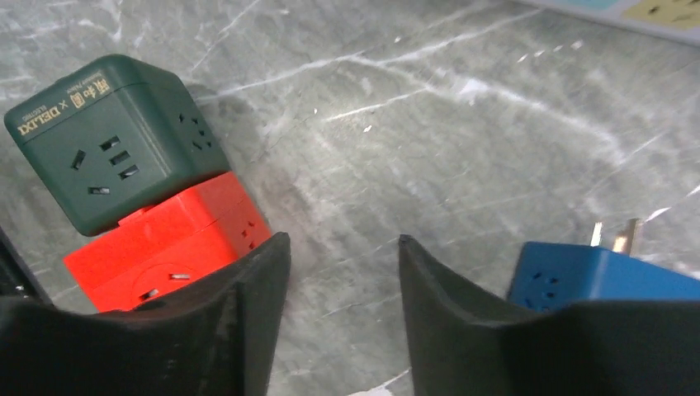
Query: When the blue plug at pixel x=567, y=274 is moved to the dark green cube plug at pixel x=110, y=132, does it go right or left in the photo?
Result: left
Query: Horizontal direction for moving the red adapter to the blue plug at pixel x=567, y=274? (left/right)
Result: right
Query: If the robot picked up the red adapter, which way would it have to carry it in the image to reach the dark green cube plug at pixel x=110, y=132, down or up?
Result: up
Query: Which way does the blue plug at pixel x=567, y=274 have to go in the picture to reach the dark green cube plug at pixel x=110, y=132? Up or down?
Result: up
